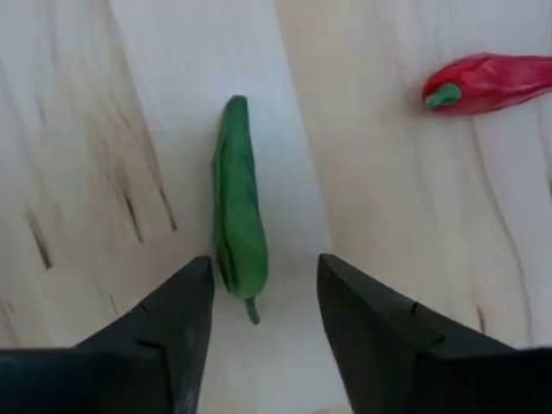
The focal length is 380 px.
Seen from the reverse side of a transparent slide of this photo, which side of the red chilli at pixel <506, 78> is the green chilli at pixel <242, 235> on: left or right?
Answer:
Right
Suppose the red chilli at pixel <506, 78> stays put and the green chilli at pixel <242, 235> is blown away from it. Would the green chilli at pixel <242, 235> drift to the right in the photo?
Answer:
No
